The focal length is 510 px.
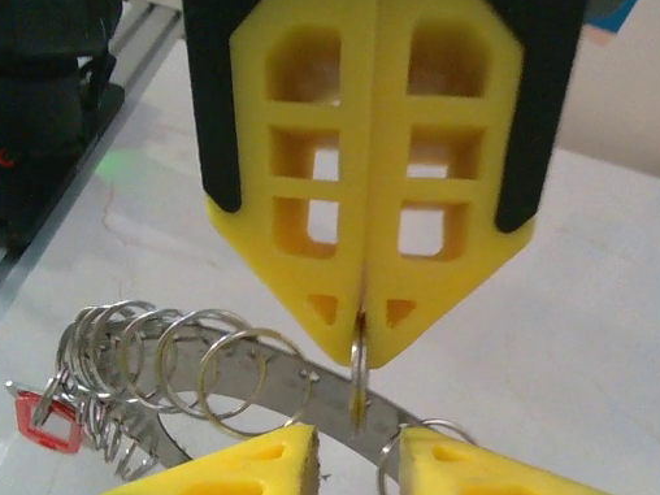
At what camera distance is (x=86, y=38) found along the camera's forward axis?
302 millimetres

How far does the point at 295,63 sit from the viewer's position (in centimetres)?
7.5

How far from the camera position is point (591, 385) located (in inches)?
13.61

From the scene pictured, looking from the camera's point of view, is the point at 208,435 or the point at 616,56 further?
the point at 616,56

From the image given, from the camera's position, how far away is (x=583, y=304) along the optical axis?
1.351 feet

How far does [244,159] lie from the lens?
76 mm

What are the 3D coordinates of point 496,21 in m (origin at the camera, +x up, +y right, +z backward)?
(0.028, 0.021, -0.064)

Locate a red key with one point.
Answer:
[50,421]

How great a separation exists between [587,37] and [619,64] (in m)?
0.060

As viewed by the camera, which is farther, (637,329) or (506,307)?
(637,329)

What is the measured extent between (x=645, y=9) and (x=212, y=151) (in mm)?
693

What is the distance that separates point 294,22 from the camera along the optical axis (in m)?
0.067

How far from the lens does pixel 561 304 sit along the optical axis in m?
0.404

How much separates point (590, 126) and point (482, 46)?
72.0 centimetres

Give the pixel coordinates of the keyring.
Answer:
(186,346)

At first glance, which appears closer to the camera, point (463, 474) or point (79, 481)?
point (463, 474)

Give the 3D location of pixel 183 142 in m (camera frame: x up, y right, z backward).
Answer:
(0.085, -0.118, -0.423)

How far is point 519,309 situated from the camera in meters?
0.385

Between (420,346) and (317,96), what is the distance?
0.877 feet
